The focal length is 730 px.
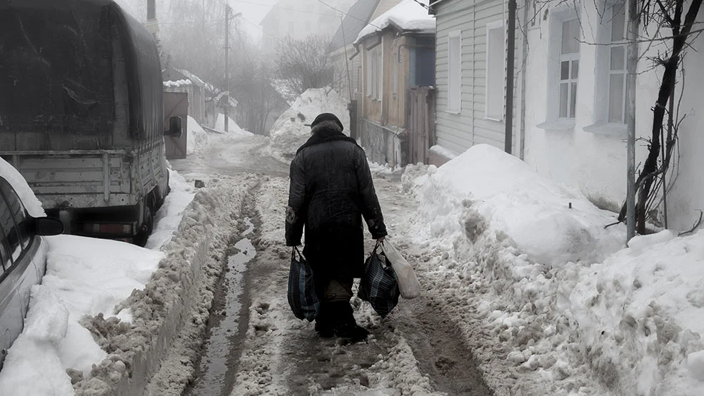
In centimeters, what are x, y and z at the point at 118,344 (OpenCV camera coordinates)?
(-151, 95, 470)

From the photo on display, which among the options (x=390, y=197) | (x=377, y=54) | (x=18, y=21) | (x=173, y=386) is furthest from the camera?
(x=377, y=54)

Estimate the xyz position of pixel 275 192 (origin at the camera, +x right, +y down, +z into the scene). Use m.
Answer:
(-1.57, -0.12, 14.87)

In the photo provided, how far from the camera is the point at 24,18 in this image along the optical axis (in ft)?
24.9

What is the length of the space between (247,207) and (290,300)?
7680 mm

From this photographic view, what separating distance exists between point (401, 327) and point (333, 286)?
0.76 metres

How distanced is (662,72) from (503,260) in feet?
7.70

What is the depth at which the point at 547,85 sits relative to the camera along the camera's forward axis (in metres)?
9.88

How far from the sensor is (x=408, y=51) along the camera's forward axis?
19.3 metres

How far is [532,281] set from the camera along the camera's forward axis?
5.99 m

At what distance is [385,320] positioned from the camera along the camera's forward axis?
247 inches

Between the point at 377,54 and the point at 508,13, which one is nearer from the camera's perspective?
the point at 508,13

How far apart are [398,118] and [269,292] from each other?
13953 mm

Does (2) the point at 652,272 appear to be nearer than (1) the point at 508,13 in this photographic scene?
Yes

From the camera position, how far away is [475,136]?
13562 mm

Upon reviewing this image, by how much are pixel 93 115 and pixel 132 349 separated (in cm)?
388

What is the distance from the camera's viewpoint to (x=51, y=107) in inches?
303

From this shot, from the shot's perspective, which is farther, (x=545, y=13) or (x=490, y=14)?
(x=490, y=14)

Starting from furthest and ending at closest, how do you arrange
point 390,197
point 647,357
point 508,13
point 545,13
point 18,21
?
point 390,197 → point 508,13 → point 545,13 → point 18,21 → point 647,357

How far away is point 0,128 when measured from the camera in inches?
299

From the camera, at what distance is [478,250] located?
24.6 ft

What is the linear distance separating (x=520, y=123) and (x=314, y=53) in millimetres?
29159

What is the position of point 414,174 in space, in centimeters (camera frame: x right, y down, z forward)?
(130, -49, 1505)
